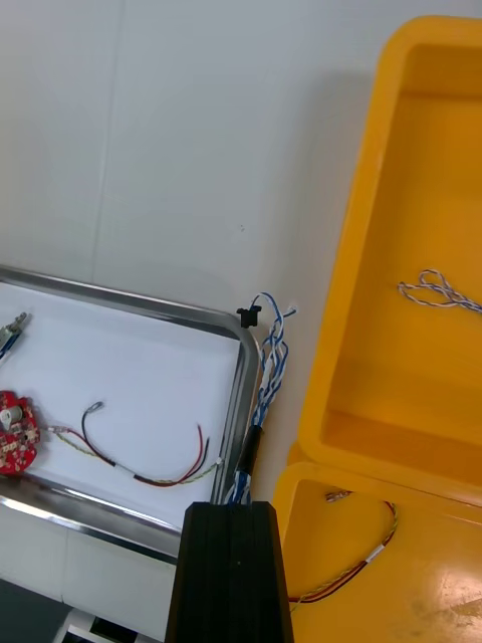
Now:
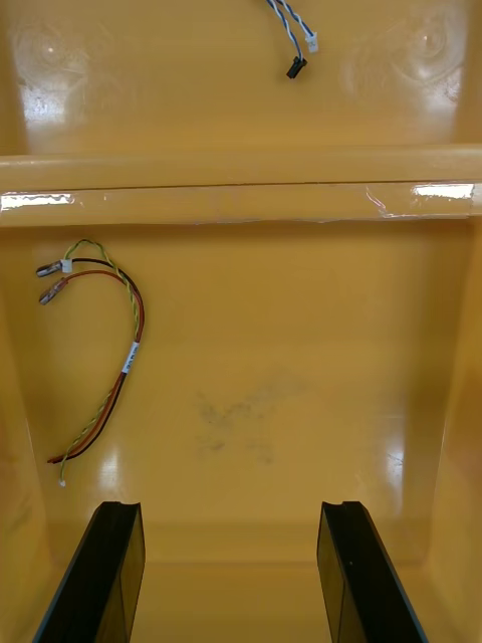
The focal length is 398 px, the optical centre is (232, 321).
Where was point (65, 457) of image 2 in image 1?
[300, 600]
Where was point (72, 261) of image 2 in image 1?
hidden
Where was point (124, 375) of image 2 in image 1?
[365, 563]
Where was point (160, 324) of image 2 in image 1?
[404, 538]
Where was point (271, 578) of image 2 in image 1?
out of view
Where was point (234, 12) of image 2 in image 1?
out of view
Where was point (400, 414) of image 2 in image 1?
out of view
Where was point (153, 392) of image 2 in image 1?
[381, 579]
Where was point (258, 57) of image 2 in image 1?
out of view
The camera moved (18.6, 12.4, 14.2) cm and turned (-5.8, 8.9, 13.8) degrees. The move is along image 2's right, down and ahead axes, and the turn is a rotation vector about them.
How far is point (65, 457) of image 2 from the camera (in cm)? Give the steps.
In image 1: (300, 600)
Lens distortion: too large to triangulate
Depth ≈ 29.0 cm
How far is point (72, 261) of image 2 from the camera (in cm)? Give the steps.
In image 1: hidden, so can't triangulate
Depth ≈ 24.8 cm
